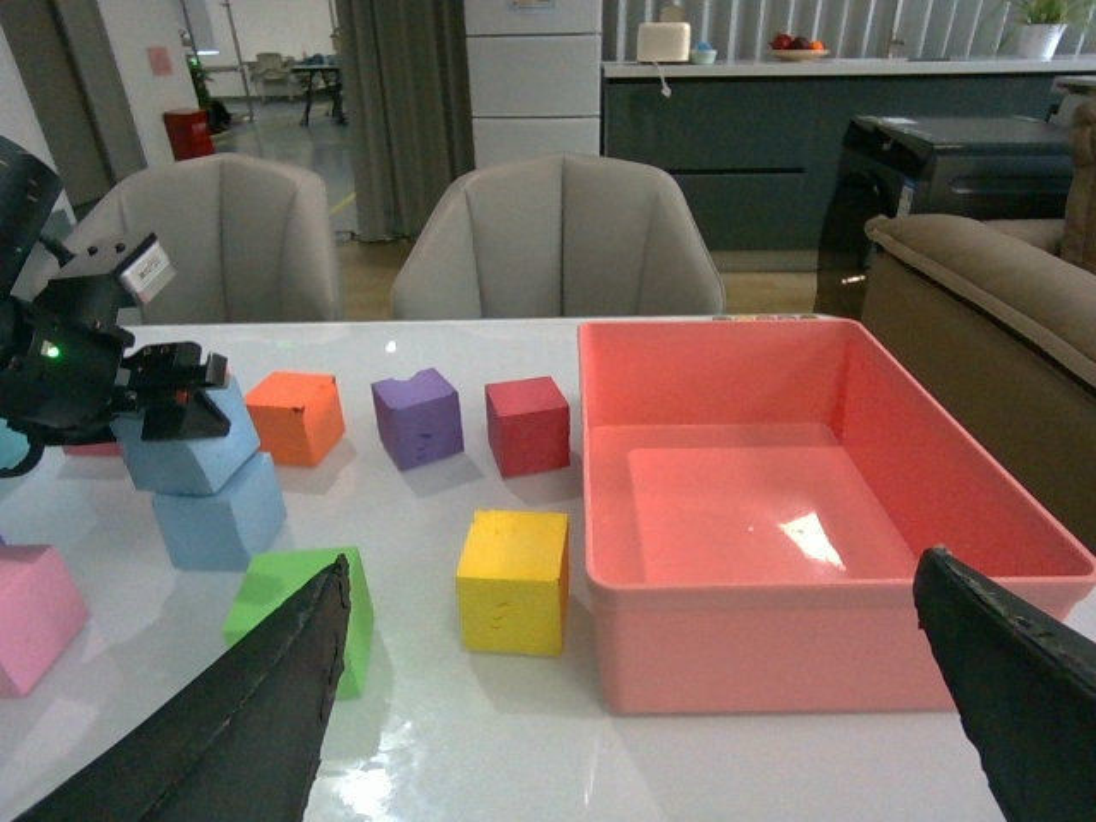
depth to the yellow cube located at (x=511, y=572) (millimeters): 387
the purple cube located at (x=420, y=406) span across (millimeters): 75
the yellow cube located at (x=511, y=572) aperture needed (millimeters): 63
